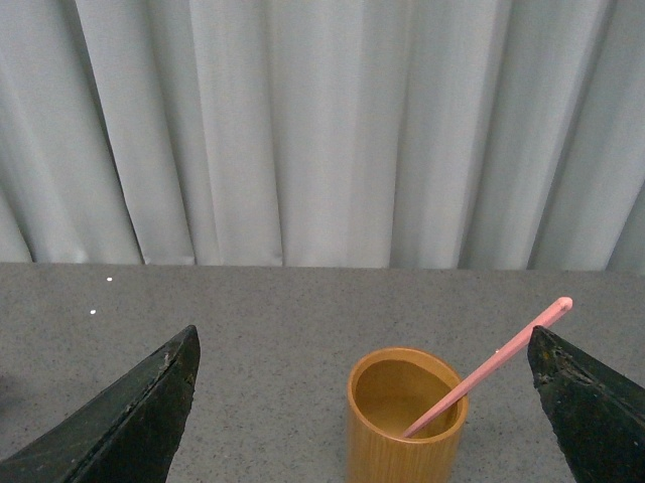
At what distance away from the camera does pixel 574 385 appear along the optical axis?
0.083 m

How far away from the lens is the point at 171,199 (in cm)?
57.8

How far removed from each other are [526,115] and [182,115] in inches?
18.70

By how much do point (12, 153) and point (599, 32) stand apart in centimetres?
81.0

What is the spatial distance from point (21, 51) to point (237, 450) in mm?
524

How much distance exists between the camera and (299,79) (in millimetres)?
518

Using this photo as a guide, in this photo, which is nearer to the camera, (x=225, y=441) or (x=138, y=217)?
(x=225, y=441)

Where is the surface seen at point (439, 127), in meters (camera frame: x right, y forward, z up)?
(0.162, 0.553, 0.166)

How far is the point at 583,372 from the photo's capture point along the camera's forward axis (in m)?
0.081

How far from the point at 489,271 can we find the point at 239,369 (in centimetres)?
40.9

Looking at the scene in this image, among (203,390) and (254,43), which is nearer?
(203,390)

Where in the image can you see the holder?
(406, 419)

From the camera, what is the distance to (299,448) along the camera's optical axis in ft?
1.223

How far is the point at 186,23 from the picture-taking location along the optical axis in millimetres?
486

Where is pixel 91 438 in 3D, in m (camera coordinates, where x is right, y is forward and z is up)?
(-0.038, 0.064, -0.031)

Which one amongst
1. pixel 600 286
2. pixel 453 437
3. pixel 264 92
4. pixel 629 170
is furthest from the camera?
pixel 600 286

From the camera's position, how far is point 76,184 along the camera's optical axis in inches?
22.39

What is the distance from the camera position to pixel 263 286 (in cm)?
58.8
